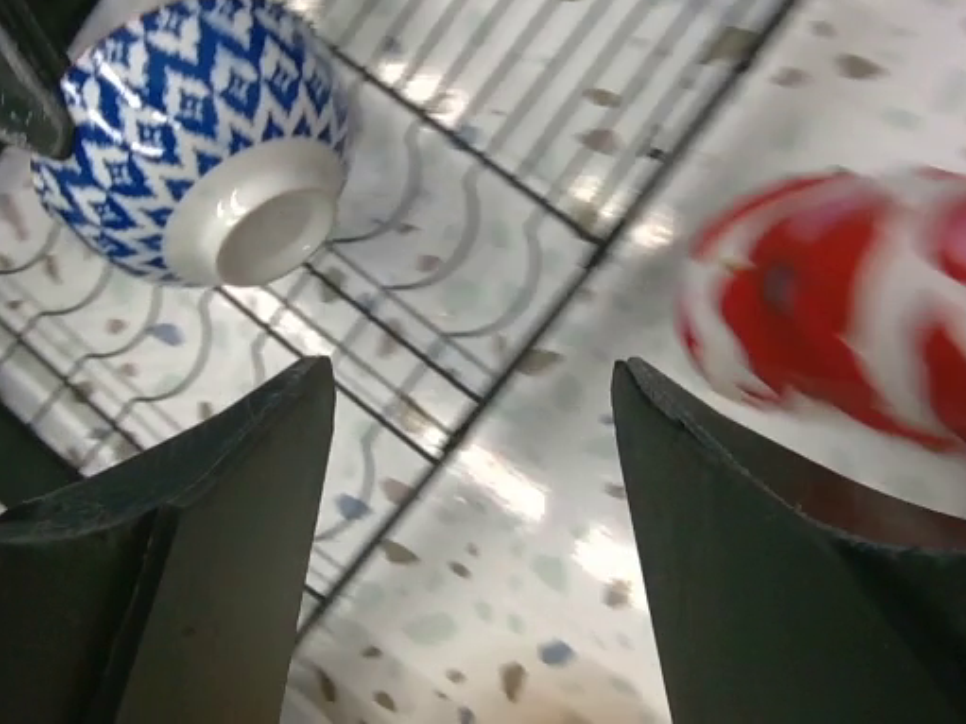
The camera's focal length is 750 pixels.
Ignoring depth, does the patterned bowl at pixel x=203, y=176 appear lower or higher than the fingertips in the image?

higher

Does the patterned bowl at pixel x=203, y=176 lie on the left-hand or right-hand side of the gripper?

left

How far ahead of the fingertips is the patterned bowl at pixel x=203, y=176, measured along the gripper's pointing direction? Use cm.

8.8

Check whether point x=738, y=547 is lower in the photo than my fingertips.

yes

